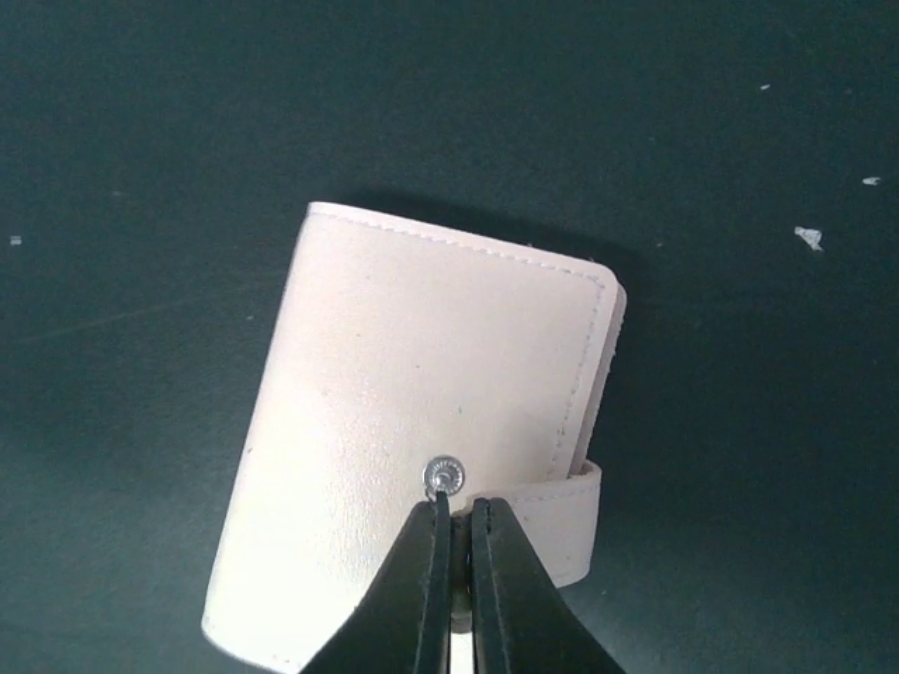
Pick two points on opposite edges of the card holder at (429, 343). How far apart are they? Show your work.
Physical span ≈ 8.1 cm
Opposite edges: (251, 423), (597, 504)
Span in pixels = √((597 − 251)² + (504 − 423)²) = 355 px
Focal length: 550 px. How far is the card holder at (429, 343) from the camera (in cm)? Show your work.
Depth = focal length × physical span / span in pixels = 550 × 8.1 / 355 = 12.5 cm
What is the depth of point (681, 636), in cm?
12.5
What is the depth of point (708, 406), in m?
0.126
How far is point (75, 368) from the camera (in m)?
0.153
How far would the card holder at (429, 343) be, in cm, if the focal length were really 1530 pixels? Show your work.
Depth = focal length × physical span / span in pixels = 1530 × 8.1 / 355 = 34.9 cm
